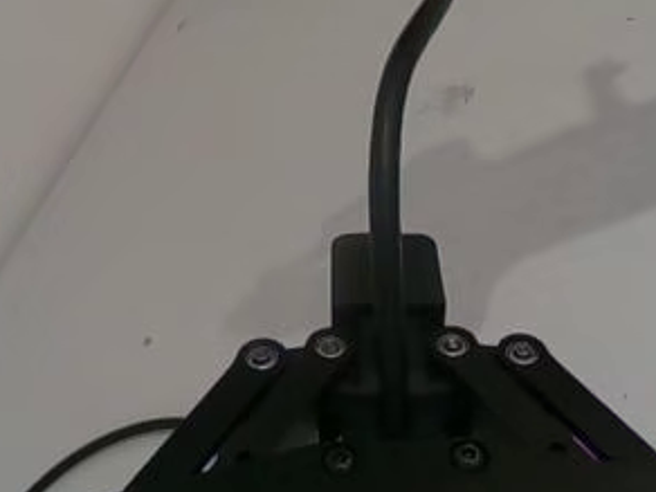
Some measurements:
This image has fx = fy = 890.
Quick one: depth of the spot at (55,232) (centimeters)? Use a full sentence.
The photo places the spot at (55,232) at a depth of 59.1 cm.
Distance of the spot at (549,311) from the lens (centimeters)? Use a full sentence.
From the lens, the spot at (549,311) is about 34.3 cm away.
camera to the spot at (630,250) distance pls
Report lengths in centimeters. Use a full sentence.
From the lens, the spot at (630,250) is about 34.1 cm away.
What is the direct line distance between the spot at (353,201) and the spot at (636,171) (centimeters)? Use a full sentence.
Between the spot at (353,201) and the spot at (636,171), the distance is 14.0 cm.
